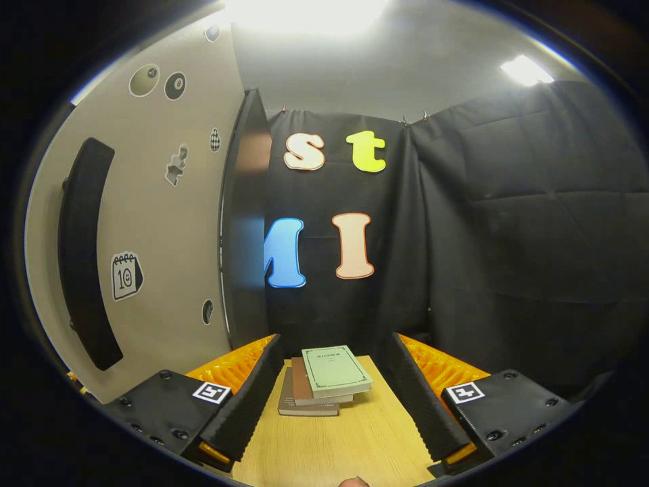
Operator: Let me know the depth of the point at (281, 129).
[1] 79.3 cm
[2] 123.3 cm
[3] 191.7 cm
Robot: [1] 79.3 cm
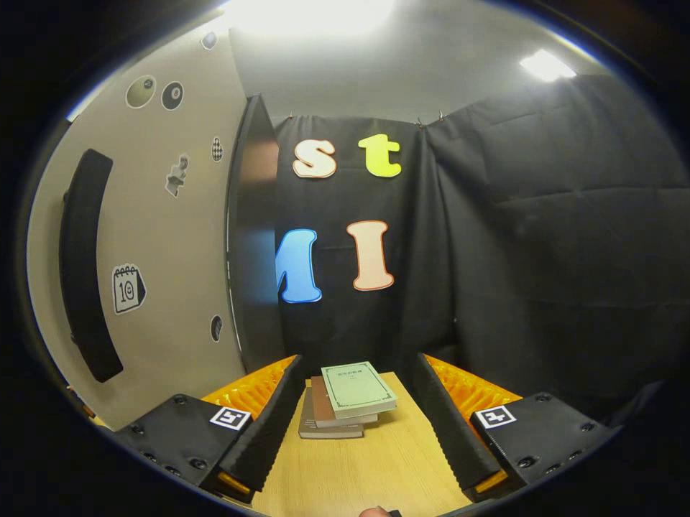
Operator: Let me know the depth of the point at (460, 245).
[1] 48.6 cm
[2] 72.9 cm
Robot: [2] 72.9 cm
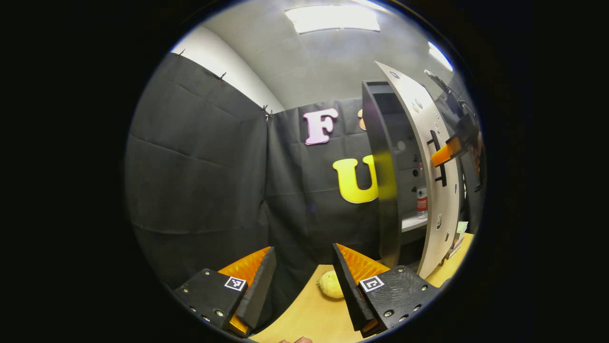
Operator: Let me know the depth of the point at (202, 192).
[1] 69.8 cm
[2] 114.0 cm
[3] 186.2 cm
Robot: [1] 69.8 cm
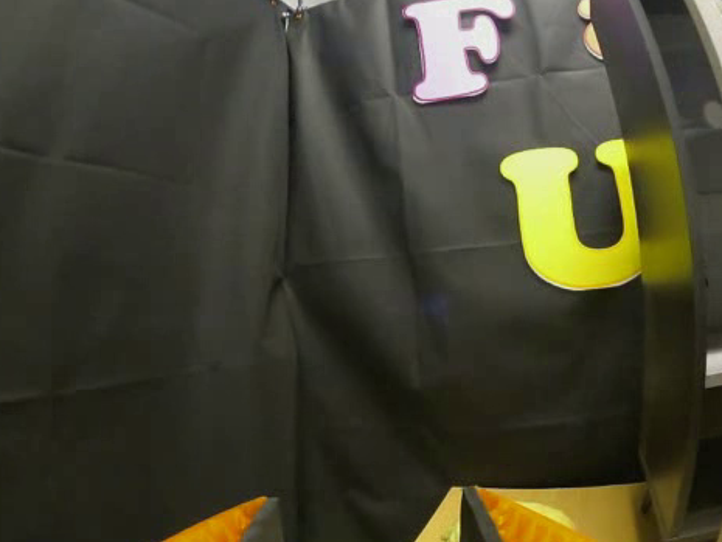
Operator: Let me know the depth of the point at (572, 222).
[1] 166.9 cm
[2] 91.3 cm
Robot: [2] 91.3 cm
